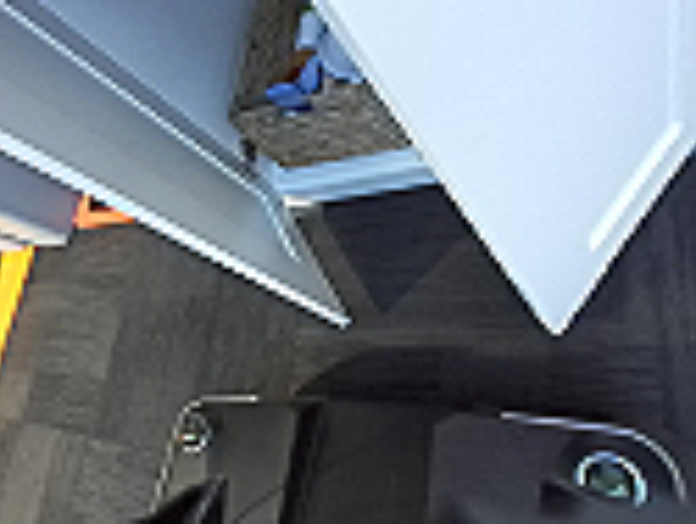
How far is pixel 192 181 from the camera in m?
0.725

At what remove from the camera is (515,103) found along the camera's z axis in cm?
39.2

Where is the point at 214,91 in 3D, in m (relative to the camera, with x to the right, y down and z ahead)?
(-0.272, -0.345, 0.970)

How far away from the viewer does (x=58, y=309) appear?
148.5cm

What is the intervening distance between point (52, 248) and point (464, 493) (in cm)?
162.5

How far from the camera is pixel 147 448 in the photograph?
1115 millimetres

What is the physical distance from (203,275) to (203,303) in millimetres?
78

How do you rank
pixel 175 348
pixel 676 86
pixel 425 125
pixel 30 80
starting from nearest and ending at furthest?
pixel 425 125 → pixel 30 80 → pixel 676 86 → pixel 175 348

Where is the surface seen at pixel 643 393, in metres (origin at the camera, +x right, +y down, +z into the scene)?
(0.418, 0.187, 0.729)

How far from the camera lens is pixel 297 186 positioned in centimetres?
107.8

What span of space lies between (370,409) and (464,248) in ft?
1.272

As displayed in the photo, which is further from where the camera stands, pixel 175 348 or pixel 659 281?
pixel 175 348

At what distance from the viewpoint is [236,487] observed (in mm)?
659

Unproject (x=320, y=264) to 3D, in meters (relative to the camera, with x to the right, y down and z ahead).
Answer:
(-0.063, 0.006, 1.072)

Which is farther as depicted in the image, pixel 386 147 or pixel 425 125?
pixel 386 147

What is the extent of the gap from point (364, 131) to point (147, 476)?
2.974 feet

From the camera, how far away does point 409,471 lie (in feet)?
2.005

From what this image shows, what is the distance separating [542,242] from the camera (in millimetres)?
559

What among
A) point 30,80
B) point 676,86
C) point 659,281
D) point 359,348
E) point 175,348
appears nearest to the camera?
point 30,80

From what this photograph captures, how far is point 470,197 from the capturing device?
41.0 centimetres

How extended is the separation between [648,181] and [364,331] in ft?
1.715

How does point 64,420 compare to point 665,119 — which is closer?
point 665,119

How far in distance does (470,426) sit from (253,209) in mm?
536
